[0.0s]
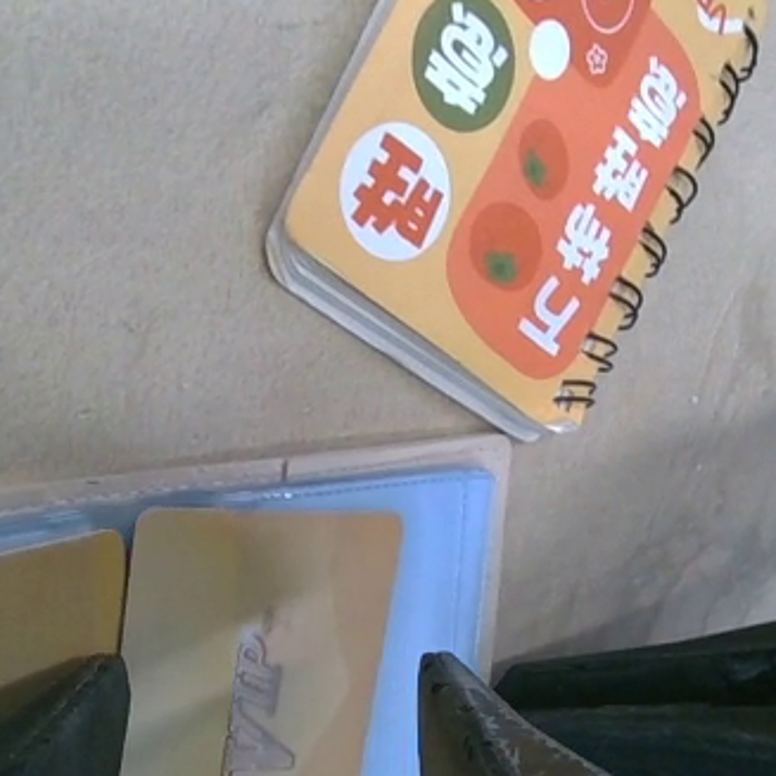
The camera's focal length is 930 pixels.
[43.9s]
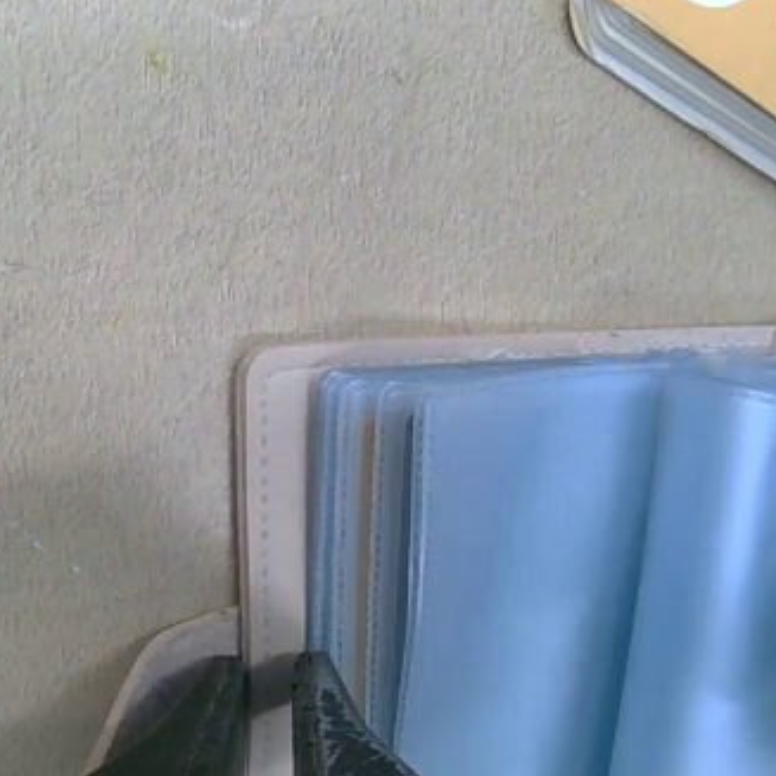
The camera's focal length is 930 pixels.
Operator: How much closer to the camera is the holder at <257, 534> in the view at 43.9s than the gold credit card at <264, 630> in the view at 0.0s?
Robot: 28 millimetres
